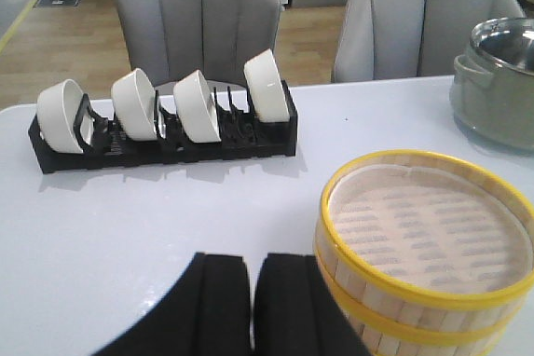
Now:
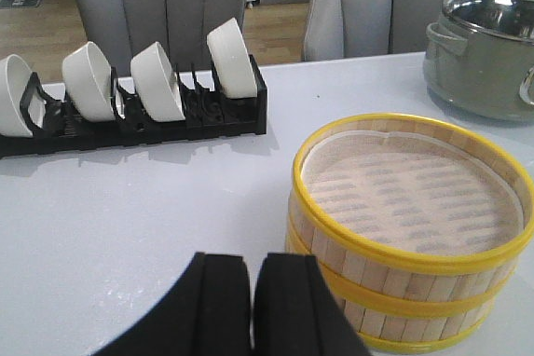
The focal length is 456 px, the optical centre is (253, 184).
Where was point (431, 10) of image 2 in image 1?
[462, 31]
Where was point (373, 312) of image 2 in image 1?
[389, 337]
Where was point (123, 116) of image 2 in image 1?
[164, 136]
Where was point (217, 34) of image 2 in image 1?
[253, 64]
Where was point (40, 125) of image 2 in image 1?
[89, 142]
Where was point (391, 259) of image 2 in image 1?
[407, 293]
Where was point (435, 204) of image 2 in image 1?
[451, 239]
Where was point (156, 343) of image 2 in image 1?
on the gripper
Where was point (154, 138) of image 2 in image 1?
[191, 157]
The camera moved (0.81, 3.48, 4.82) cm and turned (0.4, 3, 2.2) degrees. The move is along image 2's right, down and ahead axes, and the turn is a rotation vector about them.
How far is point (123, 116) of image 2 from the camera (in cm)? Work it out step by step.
Same point in image 1: (164, 136)
Lens distortion: small
Corrected for the turn = (164, 136) rotated by (-0.4, -3, -2.2) degrees = (137, 143)
Parallax in y = 143 - 116 = 27 px
Pixels from centre = 143 - 184 = -41 px
Depth = (focal length × move down - pixels from centre × move ahead) / parallax = (456 × 3.48 - (-41) × 4.82) / 27 = (1586.88 - (-197.62)) / 27 = 1784.5 / 27 = 66.1 cm
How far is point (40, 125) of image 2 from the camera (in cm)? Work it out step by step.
Same point in image 1: (89, 142)
Lens distortion: small
Corrected for the turn = (89, 142) rotated by (-0.4, -3, -2.2) degrees = (60, 151)
Parallax in y = 151 - 125 = 26 px
Pixels from centre = 151 - 184 = -33 px
Depth = (focal length × move down - pixels from centre × move ahead) / parallax = (456 × 3.48 - (-33) × 4.82) / 26 = (1586.88 - (-159.06)) / 26 = 1745.94 / 26 = 67.2 cm
